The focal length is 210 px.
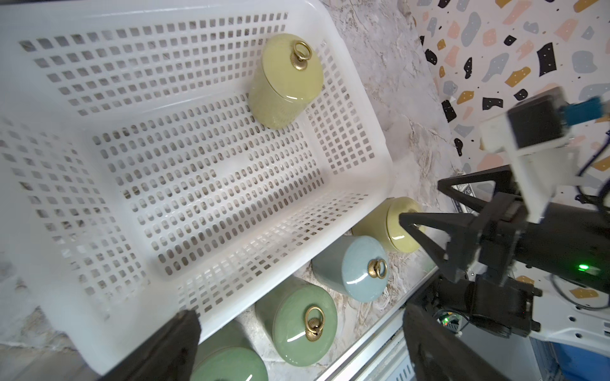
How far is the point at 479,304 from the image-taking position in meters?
0.368

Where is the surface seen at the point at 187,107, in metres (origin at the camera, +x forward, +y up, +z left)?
(0.283, 0.111, 0.152)

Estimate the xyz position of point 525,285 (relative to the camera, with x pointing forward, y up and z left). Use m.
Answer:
(0.331, -0.129, -0.347)

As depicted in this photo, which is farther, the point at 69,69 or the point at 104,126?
the point at 104,126

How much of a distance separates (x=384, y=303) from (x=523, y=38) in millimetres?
584

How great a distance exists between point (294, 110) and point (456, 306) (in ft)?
1.469

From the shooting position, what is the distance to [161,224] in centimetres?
25.6

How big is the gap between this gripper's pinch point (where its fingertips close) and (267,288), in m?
0.115

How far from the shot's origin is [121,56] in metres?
0.196

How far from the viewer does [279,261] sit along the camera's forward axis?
0.719ft

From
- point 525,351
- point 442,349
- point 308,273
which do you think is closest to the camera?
point 442,349

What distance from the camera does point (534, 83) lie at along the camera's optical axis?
454 millimetres

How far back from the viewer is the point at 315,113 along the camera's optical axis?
32.0 centimetres

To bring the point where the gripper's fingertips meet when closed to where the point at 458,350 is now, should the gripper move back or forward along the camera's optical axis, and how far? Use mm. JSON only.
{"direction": "back", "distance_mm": 29}

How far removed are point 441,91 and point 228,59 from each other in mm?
600

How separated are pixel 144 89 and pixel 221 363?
0.278 meters

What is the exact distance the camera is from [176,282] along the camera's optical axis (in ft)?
0.835

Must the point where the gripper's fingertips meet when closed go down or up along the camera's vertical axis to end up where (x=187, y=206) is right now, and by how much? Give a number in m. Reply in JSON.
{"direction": "up", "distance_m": 0.040}

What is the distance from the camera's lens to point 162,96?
0.847 ft

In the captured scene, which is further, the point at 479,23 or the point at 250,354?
the point at 479,23

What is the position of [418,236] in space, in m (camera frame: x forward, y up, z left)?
(0.235, -0.040, -0.129)

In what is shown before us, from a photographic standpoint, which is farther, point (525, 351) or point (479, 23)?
point (525, 351)

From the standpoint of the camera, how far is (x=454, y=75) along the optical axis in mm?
562

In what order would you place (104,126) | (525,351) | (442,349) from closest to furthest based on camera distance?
(442,349) < (104,126) < (525,351)

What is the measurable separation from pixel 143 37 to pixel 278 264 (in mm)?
234

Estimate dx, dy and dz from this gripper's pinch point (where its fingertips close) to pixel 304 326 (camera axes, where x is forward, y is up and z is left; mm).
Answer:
(130, -77, -3)

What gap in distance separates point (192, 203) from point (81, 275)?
0.118 m
